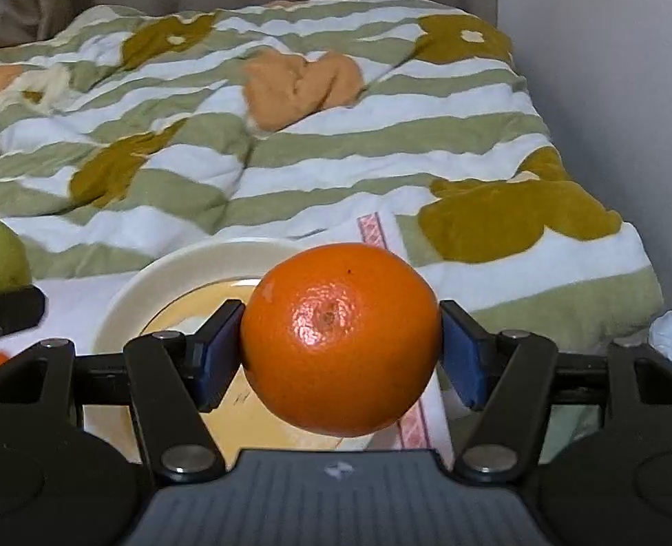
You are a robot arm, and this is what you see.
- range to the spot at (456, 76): 855 mm.
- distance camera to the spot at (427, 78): 862 mm.
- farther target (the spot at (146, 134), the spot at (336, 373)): The spot at (146, 134).
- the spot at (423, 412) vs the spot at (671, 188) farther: The spot at (671, 188).
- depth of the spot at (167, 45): 1045 mm.
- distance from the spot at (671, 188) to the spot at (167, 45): 1062 mm.
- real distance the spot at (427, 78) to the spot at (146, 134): 507 mm.
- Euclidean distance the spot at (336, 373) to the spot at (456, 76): 858 mm.
